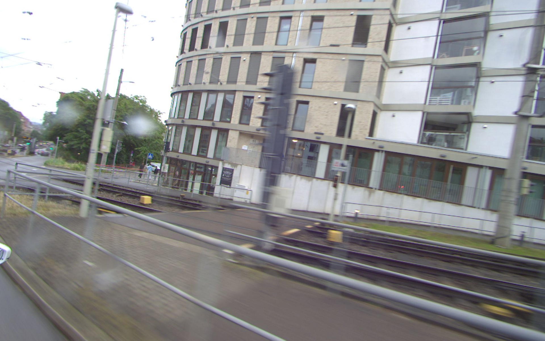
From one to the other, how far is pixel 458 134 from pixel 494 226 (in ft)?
18.1

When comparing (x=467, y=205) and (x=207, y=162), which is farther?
(x=207, y=162)

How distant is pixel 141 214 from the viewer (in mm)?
9888

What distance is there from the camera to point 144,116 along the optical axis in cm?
5829

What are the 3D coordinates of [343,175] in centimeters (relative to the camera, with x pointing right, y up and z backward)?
(451, 15, -1826)

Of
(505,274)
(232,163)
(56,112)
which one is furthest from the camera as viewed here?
(56,112)

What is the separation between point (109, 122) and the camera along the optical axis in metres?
6.75

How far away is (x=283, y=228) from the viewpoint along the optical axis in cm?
950

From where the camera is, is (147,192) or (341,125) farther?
(341,125)

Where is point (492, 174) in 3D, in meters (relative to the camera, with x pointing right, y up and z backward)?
(12.65, 0.20, -16.19)

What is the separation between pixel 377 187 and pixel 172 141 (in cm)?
1786

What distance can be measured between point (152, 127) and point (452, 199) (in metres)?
47.5

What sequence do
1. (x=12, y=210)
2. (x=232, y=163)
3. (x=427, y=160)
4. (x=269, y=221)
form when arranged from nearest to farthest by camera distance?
(x=269, y=221) → (x=12, y=210) → (x=427, y=160) → (x=232, y=163)

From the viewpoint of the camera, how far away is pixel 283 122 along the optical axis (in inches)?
195

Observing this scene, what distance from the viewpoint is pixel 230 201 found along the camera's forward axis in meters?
18.3

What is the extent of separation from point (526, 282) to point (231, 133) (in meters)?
18.1

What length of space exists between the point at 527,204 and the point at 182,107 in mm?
24456

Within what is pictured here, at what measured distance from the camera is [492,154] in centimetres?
1738

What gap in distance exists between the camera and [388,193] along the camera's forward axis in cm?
1535

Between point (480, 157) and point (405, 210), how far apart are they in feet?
18.9

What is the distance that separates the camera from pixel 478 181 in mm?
16368

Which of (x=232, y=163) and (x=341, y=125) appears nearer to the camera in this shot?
(x=341, y=125)

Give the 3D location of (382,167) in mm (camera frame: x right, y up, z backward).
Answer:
(6821, 665, -17635)
